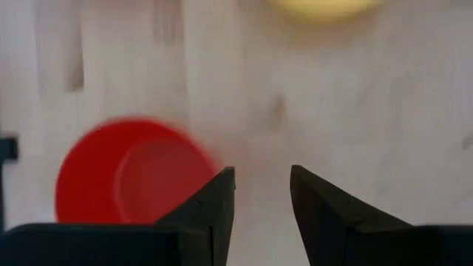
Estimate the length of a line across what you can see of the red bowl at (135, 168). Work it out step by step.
Real size ≈ 10.6 cm
Edge pixels: (60, 171), (214, 171)
Apparent size = 214 - 60 = 154 px
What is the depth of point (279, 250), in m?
0.182
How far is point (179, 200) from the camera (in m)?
0.194
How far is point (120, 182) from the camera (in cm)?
20.1
